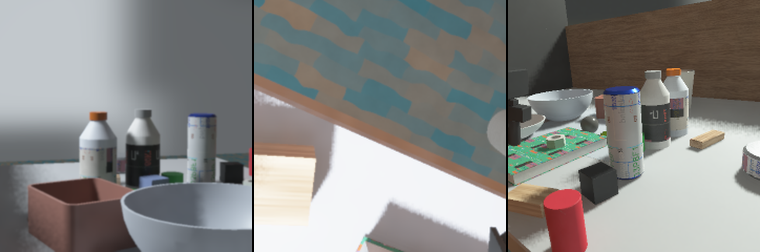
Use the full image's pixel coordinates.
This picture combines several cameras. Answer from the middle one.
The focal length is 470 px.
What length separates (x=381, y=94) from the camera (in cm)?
89.9

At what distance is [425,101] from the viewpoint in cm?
92.0

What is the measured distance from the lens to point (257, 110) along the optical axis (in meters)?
0.239

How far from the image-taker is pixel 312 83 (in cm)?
86.8

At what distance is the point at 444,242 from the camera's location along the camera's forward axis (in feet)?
0.927
